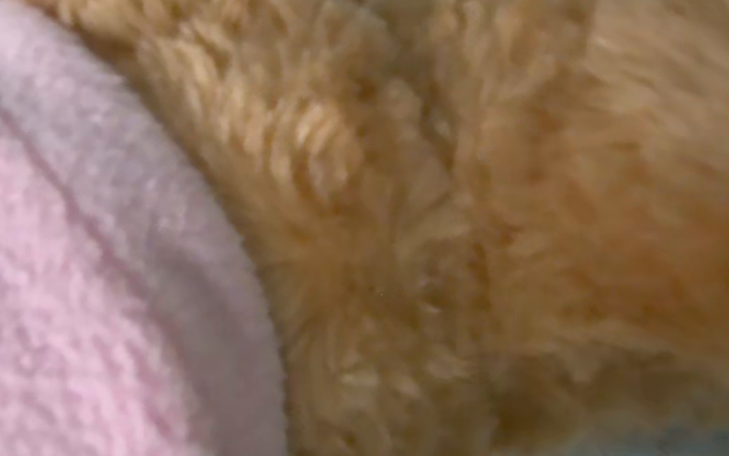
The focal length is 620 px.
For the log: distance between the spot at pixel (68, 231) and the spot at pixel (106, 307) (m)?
0.009m.
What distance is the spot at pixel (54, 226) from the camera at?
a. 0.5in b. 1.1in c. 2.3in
c
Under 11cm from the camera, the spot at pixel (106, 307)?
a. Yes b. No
a
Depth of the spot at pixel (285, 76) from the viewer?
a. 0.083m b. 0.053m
a
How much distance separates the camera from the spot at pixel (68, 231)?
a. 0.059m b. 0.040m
a
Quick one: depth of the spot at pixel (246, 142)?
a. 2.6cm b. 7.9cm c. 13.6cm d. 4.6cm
b
